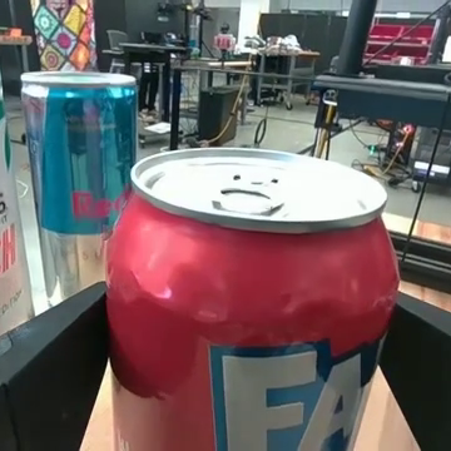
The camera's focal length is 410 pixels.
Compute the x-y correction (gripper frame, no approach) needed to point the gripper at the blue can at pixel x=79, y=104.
Go 6.3 cm left and 4.7 cm up.

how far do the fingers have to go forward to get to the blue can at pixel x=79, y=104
Estimated 8.1 cm.

